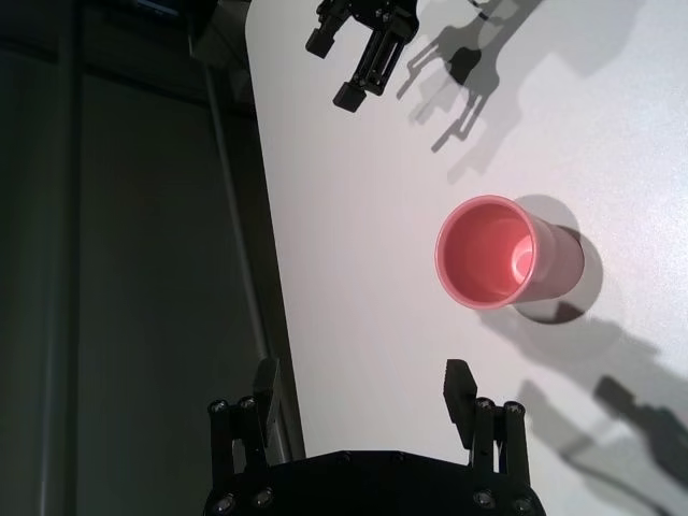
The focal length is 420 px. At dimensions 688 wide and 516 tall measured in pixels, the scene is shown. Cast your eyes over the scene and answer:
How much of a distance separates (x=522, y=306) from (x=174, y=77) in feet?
4.760

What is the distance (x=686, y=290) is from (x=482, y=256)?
0.115 m

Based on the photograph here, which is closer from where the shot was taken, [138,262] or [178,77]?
[138,262]

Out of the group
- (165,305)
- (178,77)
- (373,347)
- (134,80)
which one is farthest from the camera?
(178,77)

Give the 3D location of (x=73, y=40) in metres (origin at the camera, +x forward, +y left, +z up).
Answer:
(0.957, 0.613, 0.498)

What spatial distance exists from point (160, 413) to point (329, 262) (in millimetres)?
583

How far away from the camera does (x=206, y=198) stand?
4.034ft

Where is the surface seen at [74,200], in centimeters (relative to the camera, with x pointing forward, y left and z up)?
(74.8, 47.6, 10.2)

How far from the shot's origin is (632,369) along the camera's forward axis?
0.252 meters

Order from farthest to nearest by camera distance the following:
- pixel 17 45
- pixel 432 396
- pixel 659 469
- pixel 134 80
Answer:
pixel 134 80 → pixel 17 45 → pixel 432 396 → pixel 659 469

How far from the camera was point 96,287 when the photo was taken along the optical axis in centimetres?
90.8

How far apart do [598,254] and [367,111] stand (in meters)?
0.291

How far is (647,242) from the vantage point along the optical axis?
0.252 meters

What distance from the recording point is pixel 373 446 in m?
0.417

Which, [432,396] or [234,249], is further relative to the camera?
[234,249]

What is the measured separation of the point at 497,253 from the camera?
1.001 ft

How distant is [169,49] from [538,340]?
159.7cm

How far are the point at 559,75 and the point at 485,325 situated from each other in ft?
0.635

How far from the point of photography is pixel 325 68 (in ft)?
1.796

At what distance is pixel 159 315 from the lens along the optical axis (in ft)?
3.140

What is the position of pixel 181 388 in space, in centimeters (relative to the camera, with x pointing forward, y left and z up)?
(89.7, 34.1, -28.1)

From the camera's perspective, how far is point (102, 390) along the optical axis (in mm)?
810

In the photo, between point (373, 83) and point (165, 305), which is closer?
point (373, 83)
